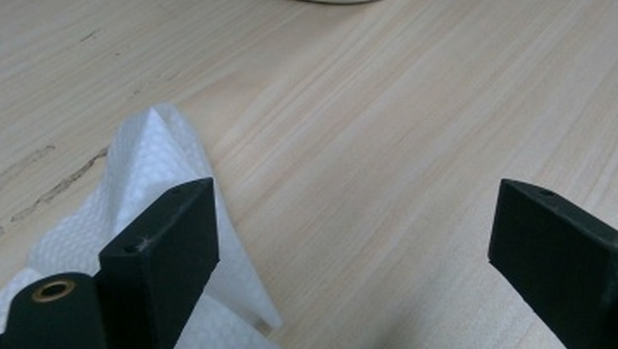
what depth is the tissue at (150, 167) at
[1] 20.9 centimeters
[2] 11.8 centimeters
2
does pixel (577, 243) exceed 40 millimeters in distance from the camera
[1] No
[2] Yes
2
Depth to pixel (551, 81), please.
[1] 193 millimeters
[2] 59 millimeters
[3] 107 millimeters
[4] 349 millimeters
1
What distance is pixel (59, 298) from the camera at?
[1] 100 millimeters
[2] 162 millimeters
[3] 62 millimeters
3
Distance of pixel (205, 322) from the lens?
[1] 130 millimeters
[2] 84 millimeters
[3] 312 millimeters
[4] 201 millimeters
1
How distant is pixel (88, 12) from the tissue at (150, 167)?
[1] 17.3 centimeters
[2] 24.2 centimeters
1
